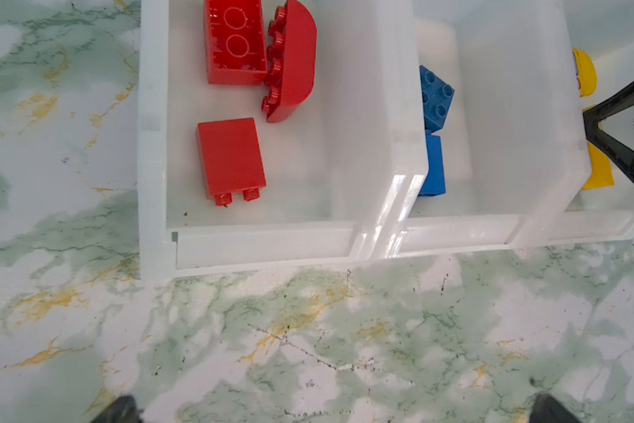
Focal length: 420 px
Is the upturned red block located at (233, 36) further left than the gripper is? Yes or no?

yes

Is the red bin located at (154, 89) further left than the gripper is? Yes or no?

yes

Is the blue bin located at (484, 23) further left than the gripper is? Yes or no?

no

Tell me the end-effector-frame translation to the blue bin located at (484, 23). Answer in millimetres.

114 millimetres right, 44 millimetres up, 255 millimetres forward

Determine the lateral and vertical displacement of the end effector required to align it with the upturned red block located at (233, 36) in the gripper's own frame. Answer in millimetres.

53 millimetres left, 48 millimetres up

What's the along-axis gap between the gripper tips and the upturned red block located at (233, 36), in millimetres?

approx. 186 millimetres

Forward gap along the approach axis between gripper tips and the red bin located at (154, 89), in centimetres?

approx. 10 centimetres

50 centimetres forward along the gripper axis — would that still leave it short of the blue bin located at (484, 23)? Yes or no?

no

